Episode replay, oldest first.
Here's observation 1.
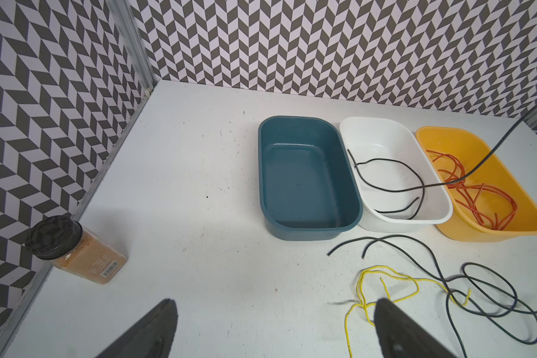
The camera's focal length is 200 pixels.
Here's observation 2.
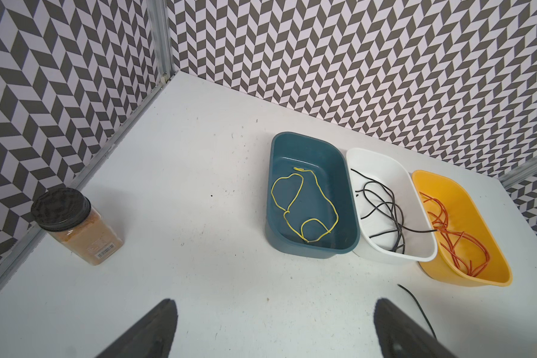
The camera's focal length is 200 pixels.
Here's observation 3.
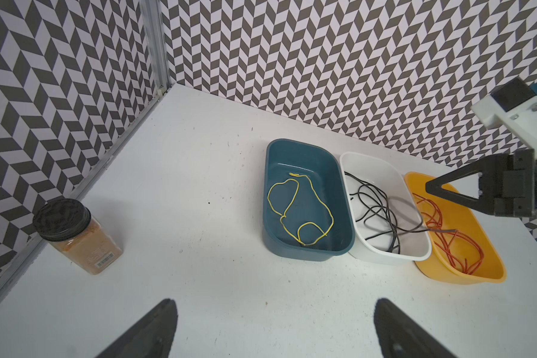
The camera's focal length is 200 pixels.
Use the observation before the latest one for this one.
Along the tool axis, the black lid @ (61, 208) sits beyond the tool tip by 4.9 in.
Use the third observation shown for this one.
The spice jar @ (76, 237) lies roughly 9.9 in from the fingertips.
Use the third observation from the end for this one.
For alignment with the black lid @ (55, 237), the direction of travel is left.
